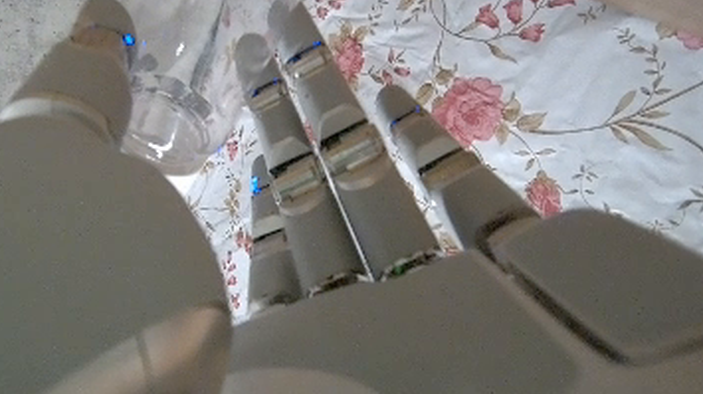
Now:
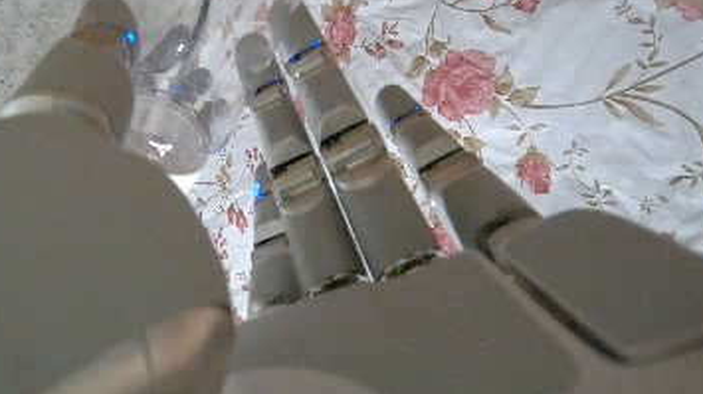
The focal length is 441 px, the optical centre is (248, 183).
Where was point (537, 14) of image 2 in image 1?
[541, 43]
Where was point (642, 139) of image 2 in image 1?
[650, 164]
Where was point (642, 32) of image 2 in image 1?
[645, 60]
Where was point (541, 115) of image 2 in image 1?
[549, 141]
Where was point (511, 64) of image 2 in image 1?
[518, 91]
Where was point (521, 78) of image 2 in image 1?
[528, 104]
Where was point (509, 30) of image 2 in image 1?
[515, 58]
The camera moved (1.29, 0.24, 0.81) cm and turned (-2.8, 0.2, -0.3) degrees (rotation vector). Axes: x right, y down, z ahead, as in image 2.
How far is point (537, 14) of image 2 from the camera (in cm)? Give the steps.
In image 1: (541, 43)
Lens distortion: small, but non-square pixels can throw off triangulation
Depth by eye ≈ 46.0 cm
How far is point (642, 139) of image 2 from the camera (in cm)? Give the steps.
In image 1: (650, 164)
Lens distortion: small
With the camera's turn undone = (650, 164) rotated by (2.8, -0.2, 0.3) degrees = (649, 145)
Parallax in x = 649 - 642 = 7 px, too small to triangulate
Depth by eye ≈ 41.0 cm
